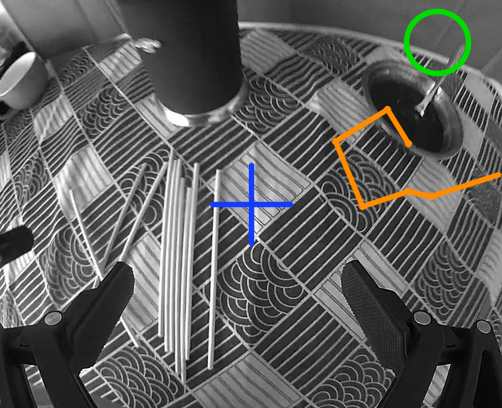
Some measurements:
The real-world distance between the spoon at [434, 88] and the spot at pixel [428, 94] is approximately 1.4 centimetres.
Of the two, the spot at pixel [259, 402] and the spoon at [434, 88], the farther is the spoon at [434, 88].
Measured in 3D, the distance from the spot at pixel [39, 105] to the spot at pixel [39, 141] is 8.9 centimetres.
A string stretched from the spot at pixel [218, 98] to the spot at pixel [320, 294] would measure 22.2 centimetres.
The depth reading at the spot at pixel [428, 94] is 25.6 centimetres.
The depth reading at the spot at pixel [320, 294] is 22.1 centimetres.
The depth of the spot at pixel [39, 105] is 30.6 centimetres.
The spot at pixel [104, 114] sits 29.0 centimetres from the camera.
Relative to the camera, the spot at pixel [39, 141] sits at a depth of 28.1 centimetres.
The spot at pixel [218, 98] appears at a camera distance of 26.0 centimetres.
